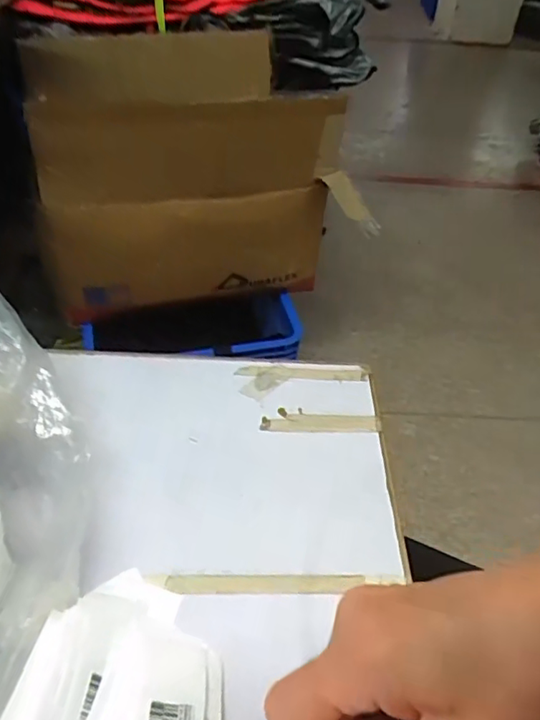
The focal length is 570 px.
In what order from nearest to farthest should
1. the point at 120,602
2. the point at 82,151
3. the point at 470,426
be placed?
1. the point at 120,602
2. the point at 82,151
3. the point at 470,426

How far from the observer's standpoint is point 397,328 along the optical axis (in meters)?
1.546

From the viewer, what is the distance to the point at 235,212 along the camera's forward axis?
38.52 inches

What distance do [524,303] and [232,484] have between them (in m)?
1.638

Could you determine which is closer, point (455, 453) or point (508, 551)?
point (508, 551)

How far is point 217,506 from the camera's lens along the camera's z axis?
34.2cm

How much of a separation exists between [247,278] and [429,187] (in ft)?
4.506

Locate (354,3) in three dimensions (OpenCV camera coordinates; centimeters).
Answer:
(17.4, -73.2, 117.1)

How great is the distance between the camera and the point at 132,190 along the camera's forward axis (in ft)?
3.066

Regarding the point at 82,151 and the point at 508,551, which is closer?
the point at 82,151

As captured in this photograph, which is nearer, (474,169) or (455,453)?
(455,453)

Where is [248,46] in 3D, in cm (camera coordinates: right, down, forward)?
(-4.4, -62.7, 114.1)

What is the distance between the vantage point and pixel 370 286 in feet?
5.646

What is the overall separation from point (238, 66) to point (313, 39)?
0.539ft

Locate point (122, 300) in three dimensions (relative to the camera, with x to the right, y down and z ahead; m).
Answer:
(-0.285, -0.116, 1.104)

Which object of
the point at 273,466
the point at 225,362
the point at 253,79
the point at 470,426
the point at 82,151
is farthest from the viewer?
the point at 470,426

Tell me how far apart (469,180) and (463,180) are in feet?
0.076

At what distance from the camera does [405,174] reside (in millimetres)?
2213

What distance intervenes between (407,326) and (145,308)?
2.435ft

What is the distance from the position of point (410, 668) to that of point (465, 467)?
1180 millimetres

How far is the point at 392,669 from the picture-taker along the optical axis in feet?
0.602

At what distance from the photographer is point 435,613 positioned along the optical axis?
0.194 meters

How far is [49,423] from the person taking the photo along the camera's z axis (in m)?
0.315
